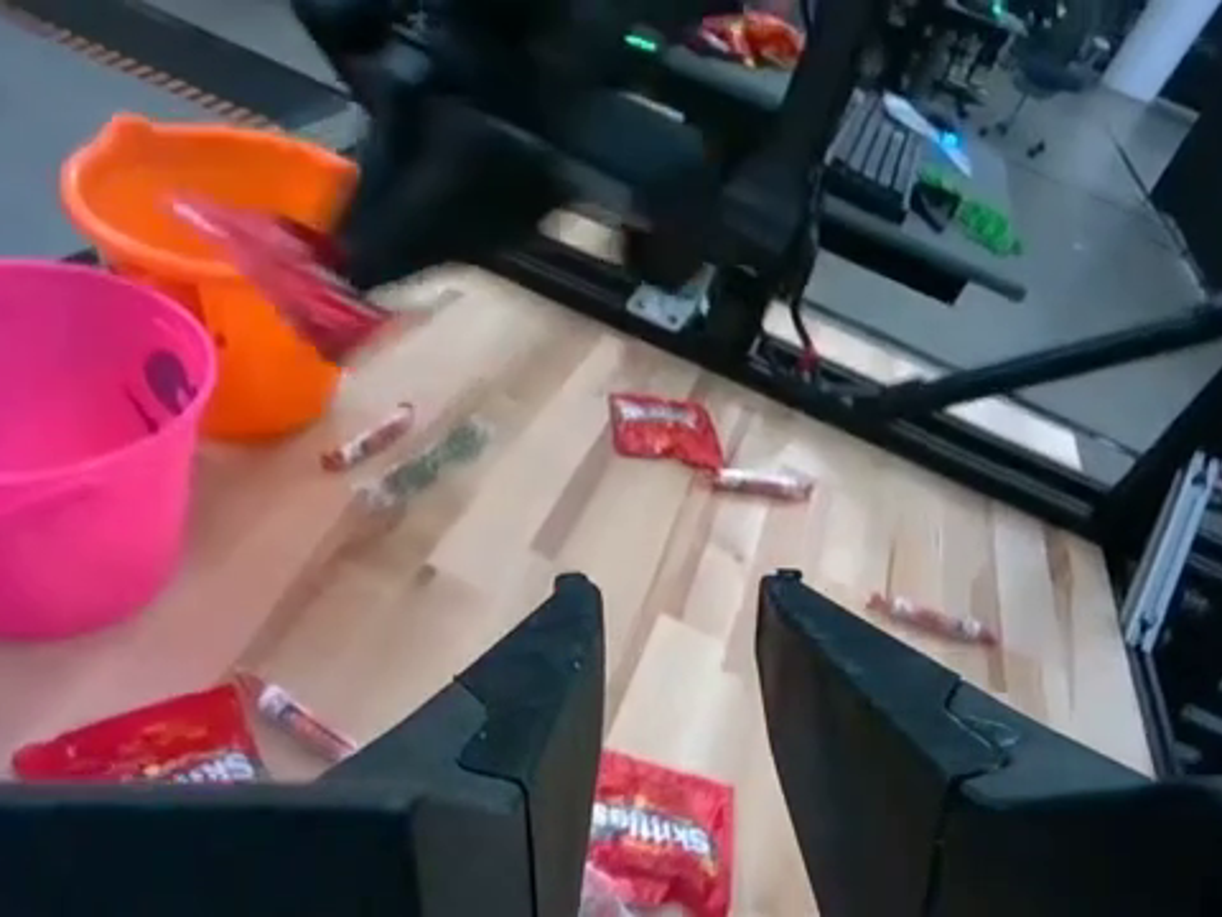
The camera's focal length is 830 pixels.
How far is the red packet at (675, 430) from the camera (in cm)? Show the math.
Physical span ~ 8.1 cm
Edges: (613, 419), (715, 438)
Apparent span = sqrt((715 - 613)**2 + (438 - 419)**2) = 104 px
Distance from the camera = focal length * physical span / apparent span = 830 * 8.1 / 104 = 64.6 cm
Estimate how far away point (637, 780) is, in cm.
39.2
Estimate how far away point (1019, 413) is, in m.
0.804
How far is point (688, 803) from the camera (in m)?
0.389
